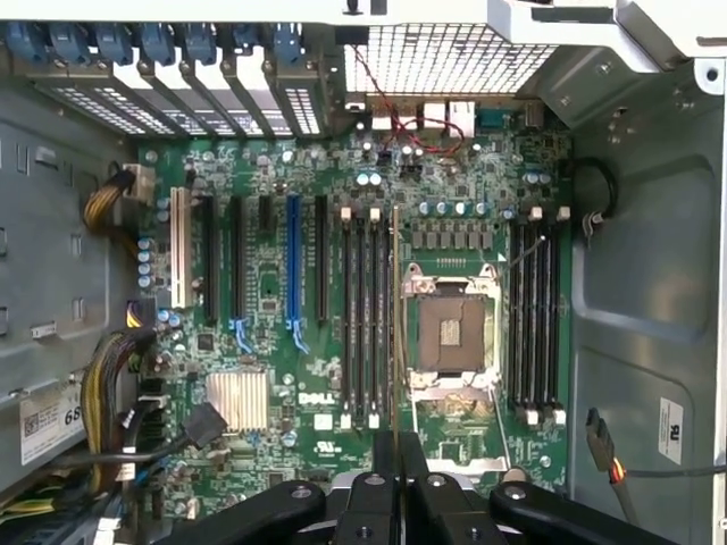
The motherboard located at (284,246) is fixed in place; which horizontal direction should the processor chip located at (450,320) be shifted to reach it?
left
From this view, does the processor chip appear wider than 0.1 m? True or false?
false
